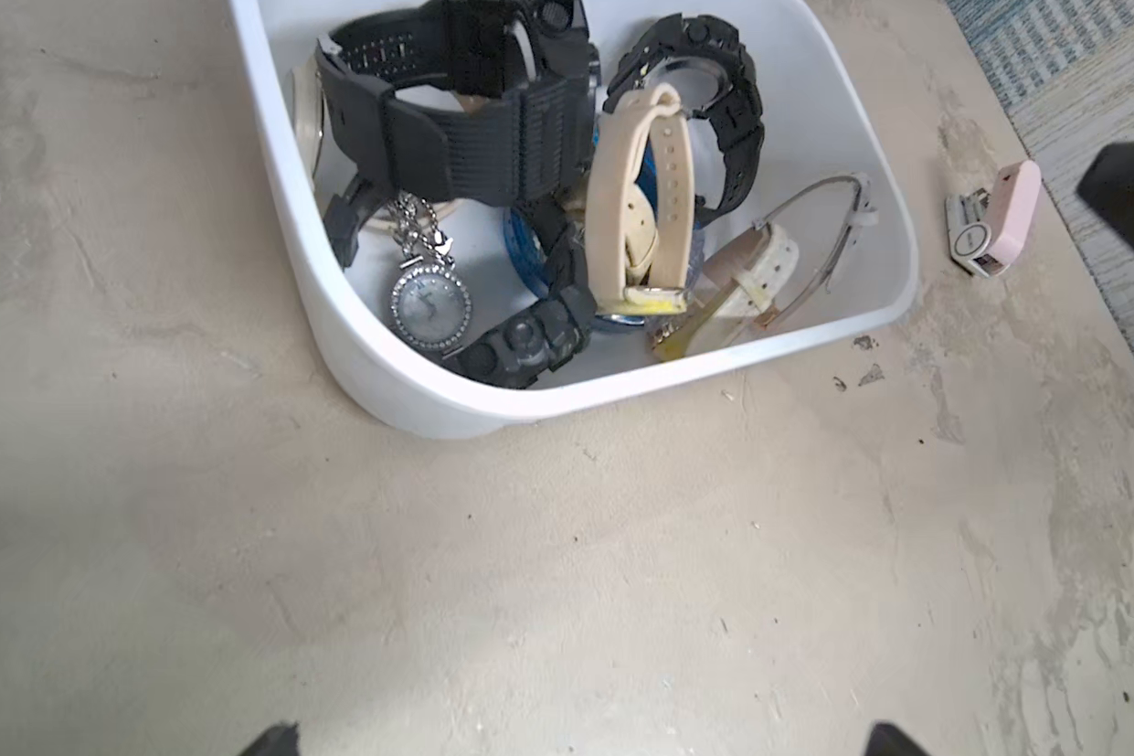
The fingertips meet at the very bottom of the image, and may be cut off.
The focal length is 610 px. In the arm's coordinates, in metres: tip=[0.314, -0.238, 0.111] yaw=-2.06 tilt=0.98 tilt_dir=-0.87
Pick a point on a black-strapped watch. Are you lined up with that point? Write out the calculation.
Black-strapped watch: pixel (502, 154)
Where the gripper would land, going straight down: (427, 724)
Error right in the picture ≈ -0.013 m, after correcting for the viewing angle (in raw pixels, the point is right of the landing spot)
Error up in the picture ≈ 0.124 m
Picture right, in the arm's axes = (cos(yaw), sin(yaw)) = (cos(-2.06), sin(-2.06)) = (-0.470, -0.883)
Picture up, in the arm's axes = (-sin(yaw), cos(yaw)) = (0.883, -0.470)
Move = error right · picture right + error up · picture up = -0.013 · (-0.470, -0.883) + 0.124 · (0.883, -0.470) = (0.116, -0.047) m
Goal = tip + move = (0.314, -0.238) + (0.116, -0.047) = (0.430, -0.285) m
Distance to move = √(0.116² + (-0.047)²) = 0.125 m
Lined up (within 0.02 m)? 0.125 ≥ 0.02, so no
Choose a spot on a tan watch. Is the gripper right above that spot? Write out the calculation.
Tan watch: pixel (636, 238)
Where the gripper would land, going straight down: (427, 724)
Error right in the picture ≈ 0.037 m
Error up in the picture ≈ 0.128 m
Picture right, in the arm's axes = (cos(yaw), sin(yaw)) = (cos(-2.06), sin(-2.06)) = (-0.470, -0.883)
Picture up, in the arm's axes = (-sin(yaw), cos(yaw)) = (0.883, -0.470)
Move = error right · picture right + error up · picture up = 0.037 · (-0.470, -0.883) + 0.128 · (0.883, -0.470) = (0.096, -0.093) m
Goal = tip + move = (0.314, -0.238) + (0.096, -0.093) = (0.410, -0.331) m
Distance to move = √(0.096² + (-0.093)²) = 0.134 m
Lined up (within 0.02 m)? 0.134 ≥ 0.02, so no
